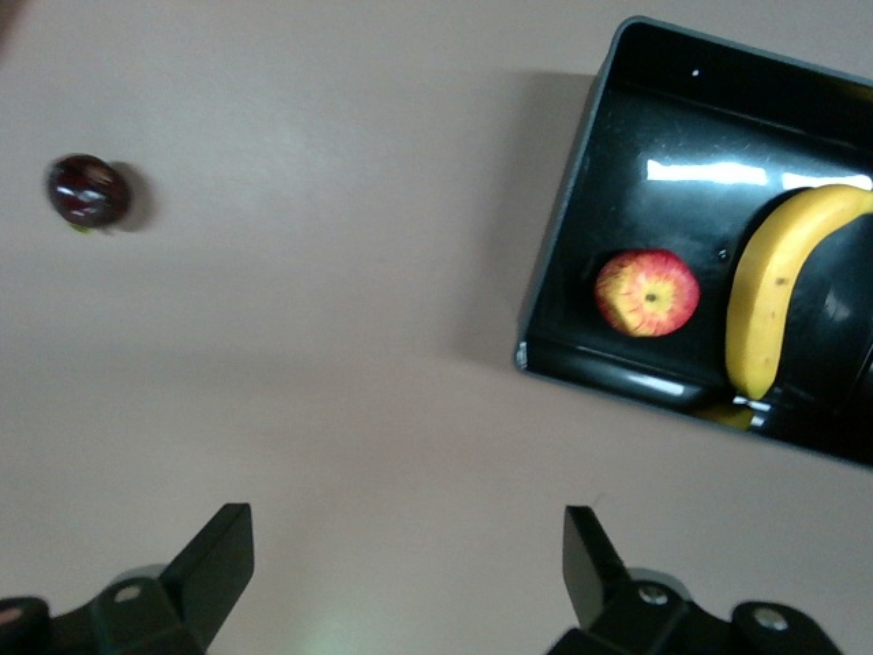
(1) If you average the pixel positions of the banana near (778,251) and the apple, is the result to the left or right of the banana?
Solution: Left
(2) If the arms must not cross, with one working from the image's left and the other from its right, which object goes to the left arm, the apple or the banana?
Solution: The apple
